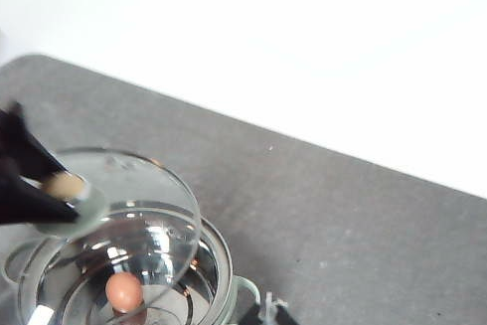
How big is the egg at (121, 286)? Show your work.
Actual size ≈ 5.0 cm
Endpoints: (115, 273), (133, 309)
Apparent size = √((133 − 115)² + (309 − 273)²) = 40 px
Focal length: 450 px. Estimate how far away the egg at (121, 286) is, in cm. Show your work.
Depth = focal length × actual size ÷ apparent size = 450 × 5.0 ÷ 40 = 56.2 cm
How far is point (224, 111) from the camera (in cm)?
93.7
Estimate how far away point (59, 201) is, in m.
0.398
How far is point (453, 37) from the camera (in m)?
0.664
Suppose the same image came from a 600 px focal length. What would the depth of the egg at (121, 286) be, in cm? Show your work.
Depth = focal length × actual size ÷ apparent size = 600 × 5.0 ÷ 40 = 75.0 cm
